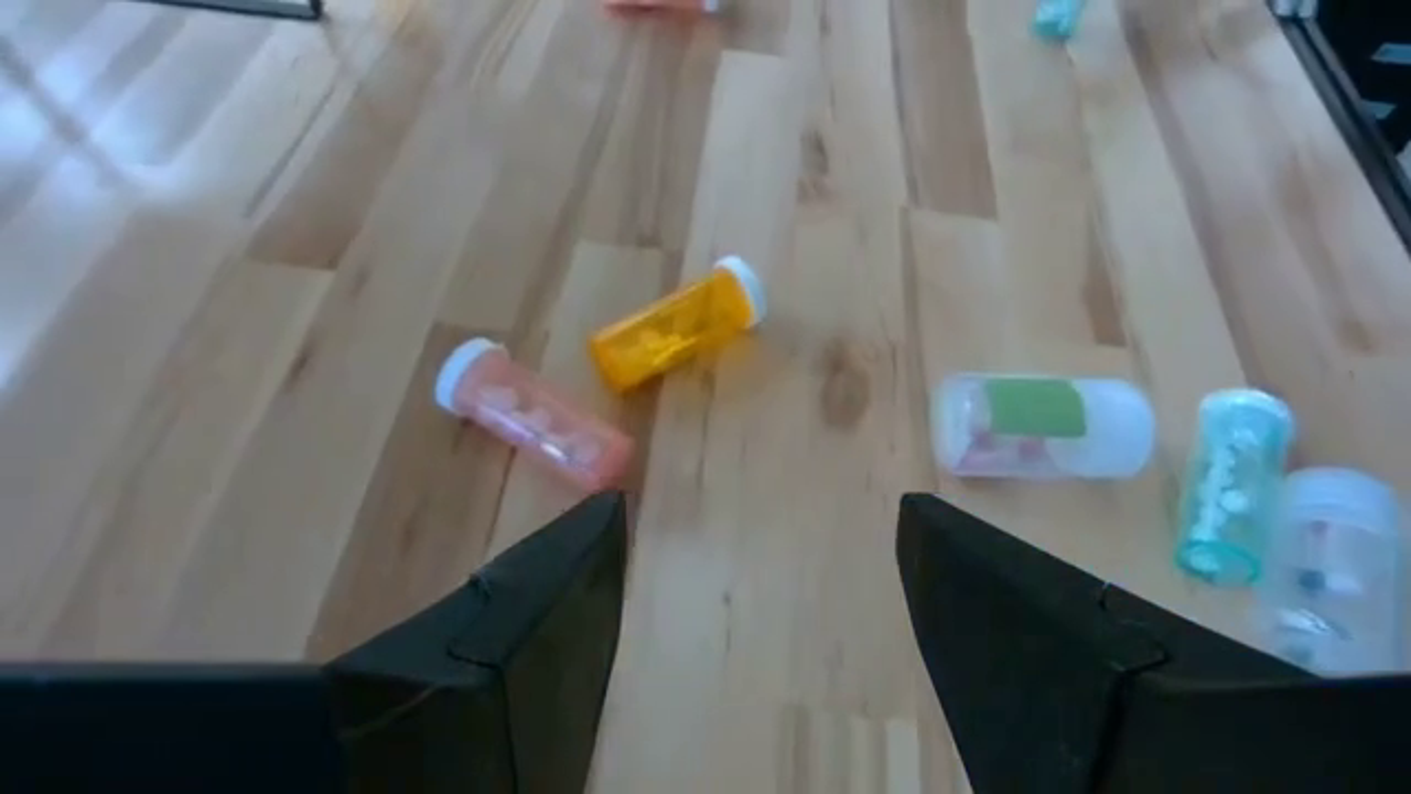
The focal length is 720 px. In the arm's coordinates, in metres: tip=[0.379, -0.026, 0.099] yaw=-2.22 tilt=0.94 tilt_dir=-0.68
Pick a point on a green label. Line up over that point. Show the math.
Green label: at (1039, 424)
Where the gripper would land: (726, 694)
Offset right in the picture ≈ 0.094 m
Offset up in the picture ≈ 0.073 m
Picture right, in the arm's axes = (cos(yaw), sin(yaw)) = (cos(-2.22), sin(-2.22)) = (-0.605, -0.797)
Picture up, in the arm's axes = (-sin(yaw), cos(yaw)) = (0.797, -0.605)
Move = offset right × picture right + offset up × picture up = 0.094 × (-0.605, -0.797) + 0.073 × (0.797, -0.605) = (0.001, -0.119) m
New position = tip + move = (0.379, -0.026) + (0.001, -0.119) = (0.380, -0.145) m
Distance to move = √(0.001² + (-0.119)²) = 0.119 m
Already lined up (within 0.02 m)? 0.119 ≥ 0.02, so no
